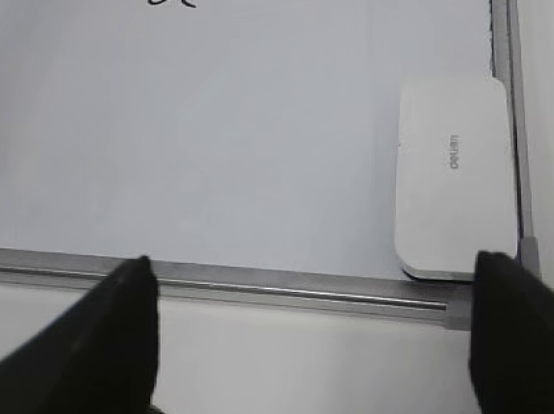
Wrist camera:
sideways offset the white eraser vs gripper
Right by 0.081 m.
sideways offset the board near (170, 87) vs gripper
Left by 0.093 m.
Determine if the end effector, advanced 0.8 m along its pointing direction, would still be short of the board. True or false?
False.
How much reach is still needed along the approach axis to get level with the white eraser?
0.206 m.
